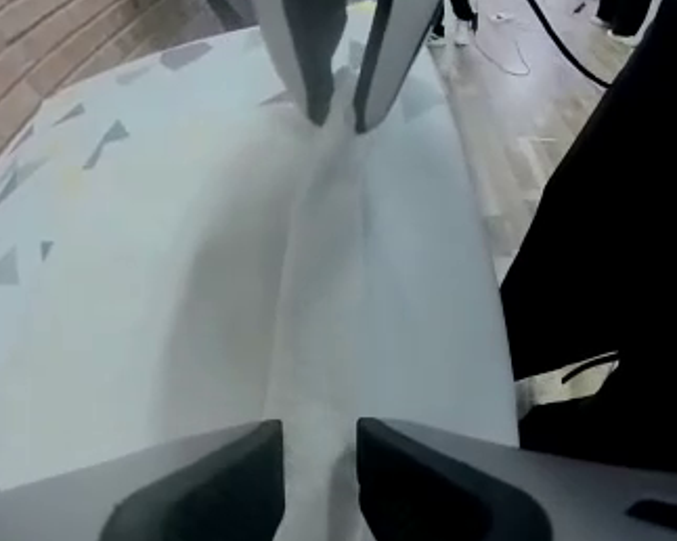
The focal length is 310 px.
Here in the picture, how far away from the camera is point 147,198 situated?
0.207 m

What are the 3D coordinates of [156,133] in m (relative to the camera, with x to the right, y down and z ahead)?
(-0.168, -0.128, 0.252)

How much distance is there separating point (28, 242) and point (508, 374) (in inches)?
14.42

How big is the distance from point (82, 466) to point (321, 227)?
0.183m

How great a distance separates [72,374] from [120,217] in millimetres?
117

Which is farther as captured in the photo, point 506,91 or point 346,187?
point 506,91

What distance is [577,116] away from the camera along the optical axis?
4.556 ft

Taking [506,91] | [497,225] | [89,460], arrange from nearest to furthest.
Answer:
[89,460], [497,225], [506,91]

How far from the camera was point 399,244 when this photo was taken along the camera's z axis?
6.36 inches

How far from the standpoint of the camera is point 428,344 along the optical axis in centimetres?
13.5

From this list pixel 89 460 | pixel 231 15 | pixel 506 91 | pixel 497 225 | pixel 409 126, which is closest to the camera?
pixel 89 460

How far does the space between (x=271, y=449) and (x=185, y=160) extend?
219 mm

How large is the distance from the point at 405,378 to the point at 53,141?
47.5 centimetres

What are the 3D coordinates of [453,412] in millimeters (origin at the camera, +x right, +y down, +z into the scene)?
(47, 58, 120)

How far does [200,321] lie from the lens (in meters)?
0.152

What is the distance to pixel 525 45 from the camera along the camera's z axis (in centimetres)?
180.3

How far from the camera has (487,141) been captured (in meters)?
1.337

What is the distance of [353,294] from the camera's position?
0.149 meters

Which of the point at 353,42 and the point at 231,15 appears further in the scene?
the point at 231,15

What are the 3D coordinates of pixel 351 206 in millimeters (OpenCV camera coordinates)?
(7, -35, 173)

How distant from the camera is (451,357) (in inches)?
5.14

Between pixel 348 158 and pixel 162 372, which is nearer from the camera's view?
pixel 162 372

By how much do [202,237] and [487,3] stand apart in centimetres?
348.1
